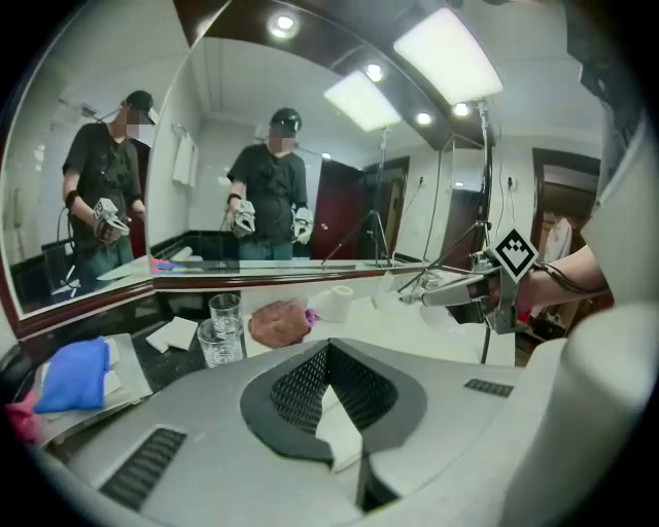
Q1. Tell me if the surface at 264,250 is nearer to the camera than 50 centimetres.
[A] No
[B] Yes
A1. A

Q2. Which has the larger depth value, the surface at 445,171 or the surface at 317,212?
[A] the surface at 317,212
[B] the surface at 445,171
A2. A

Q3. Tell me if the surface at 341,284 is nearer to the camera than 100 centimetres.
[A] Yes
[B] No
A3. A

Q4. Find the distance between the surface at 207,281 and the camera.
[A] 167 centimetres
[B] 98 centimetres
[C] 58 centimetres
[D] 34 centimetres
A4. D

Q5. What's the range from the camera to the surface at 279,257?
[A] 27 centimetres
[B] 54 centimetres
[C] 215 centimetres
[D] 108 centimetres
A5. D

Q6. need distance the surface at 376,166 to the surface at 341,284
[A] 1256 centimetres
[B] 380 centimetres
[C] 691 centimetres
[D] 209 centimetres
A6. D

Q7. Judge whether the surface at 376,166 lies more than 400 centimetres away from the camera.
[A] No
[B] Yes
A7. A

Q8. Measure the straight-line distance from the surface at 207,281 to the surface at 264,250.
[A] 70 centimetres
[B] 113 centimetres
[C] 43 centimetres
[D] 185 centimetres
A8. A

